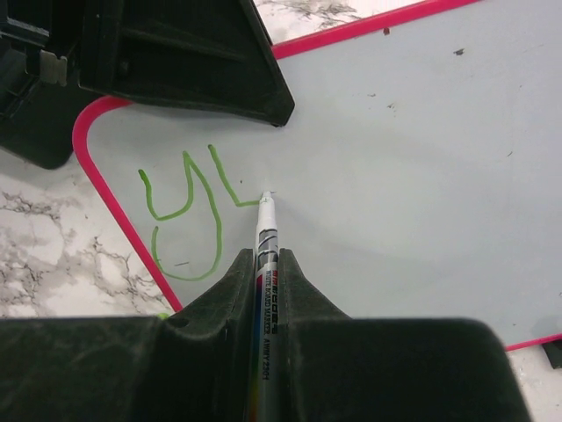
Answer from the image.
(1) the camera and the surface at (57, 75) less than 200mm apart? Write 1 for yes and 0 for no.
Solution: 1
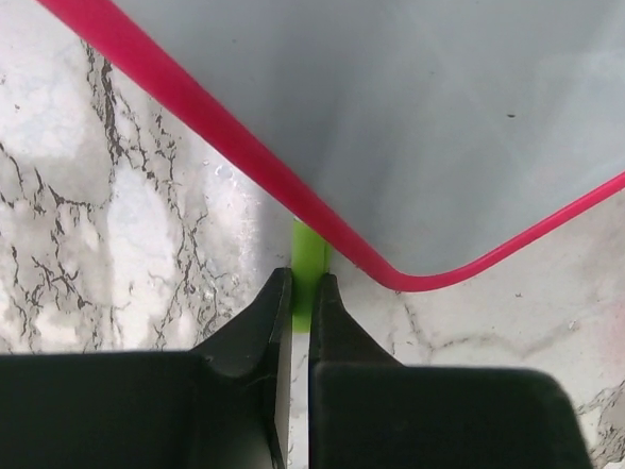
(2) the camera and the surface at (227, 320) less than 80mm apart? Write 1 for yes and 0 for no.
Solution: 0
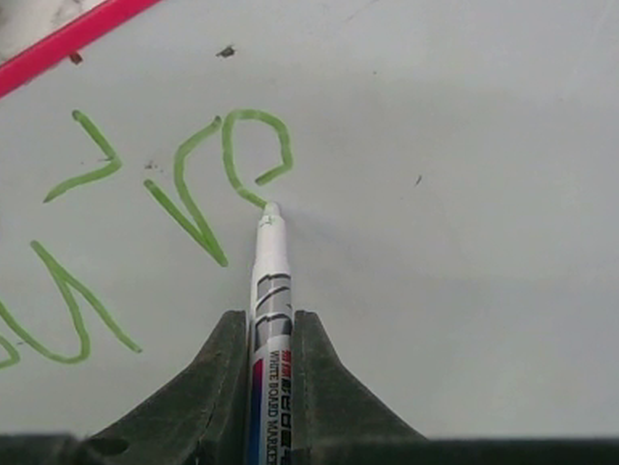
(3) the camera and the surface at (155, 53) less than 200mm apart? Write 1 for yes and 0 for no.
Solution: 1
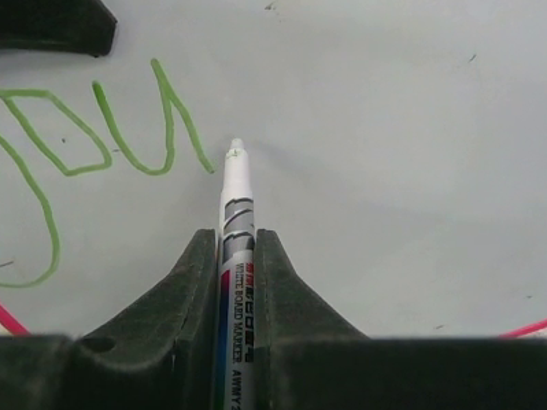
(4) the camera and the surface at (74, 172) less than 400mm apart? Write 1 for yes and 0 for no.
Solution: 1
